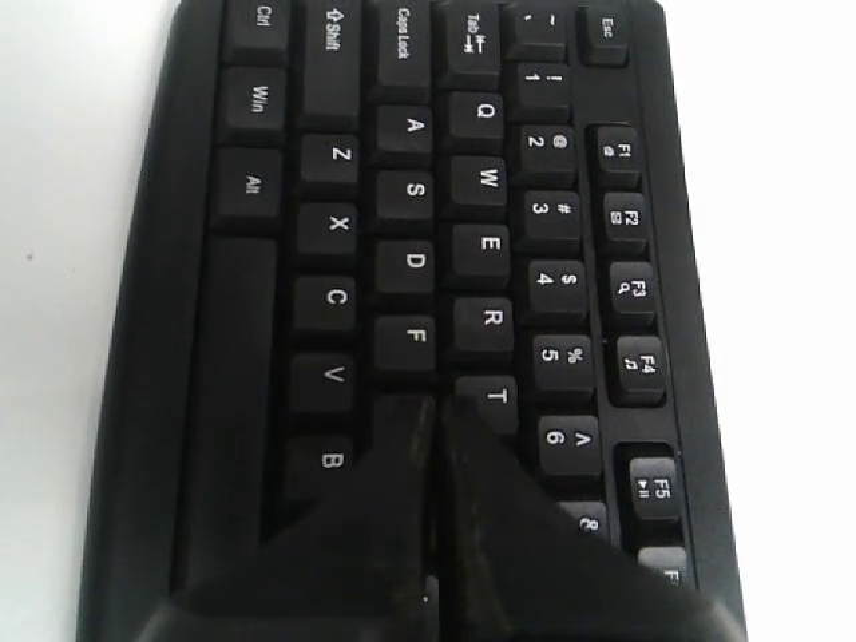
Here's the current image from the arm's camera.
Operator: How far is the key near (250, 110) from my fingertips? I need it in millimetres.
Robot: 107 mm
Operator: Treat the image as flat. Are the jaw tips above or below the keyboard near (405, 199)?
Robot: below
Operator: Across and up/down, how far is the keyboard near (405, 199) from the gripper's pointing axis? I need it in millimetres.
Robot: left by 6 mm; up by 38 mm
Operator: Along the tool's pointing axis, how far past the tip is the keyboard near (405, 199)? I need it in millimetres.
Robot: 64 mm
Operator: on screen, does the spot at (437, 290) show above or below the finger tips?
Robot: above
